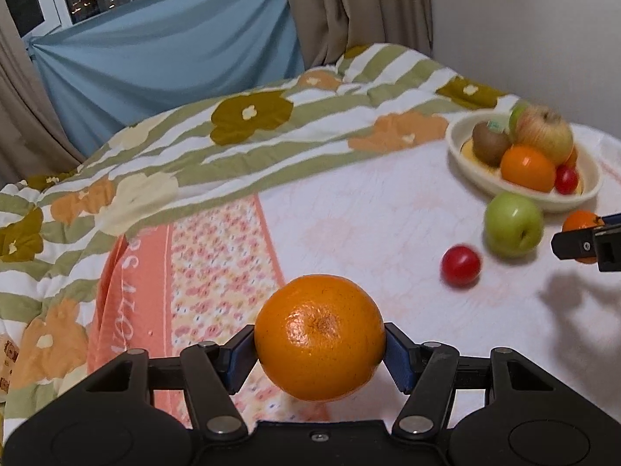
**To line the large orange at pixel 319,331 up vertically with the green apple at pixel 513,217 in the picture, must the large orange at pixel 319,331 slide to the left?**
No

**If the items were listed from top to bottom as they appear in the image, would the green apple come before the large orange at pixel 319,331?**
Yes

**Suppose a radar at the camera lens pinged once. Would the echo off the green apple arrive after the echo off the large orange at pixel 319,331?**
Yes

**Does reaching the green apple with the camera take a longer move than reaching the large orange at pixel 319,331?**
Yes

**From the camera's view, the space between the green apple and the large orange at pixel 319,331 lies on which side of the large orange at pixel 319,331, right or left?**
Right

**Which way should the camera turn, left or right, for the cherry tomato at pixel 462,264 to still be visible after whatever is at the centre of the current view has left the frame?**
Right

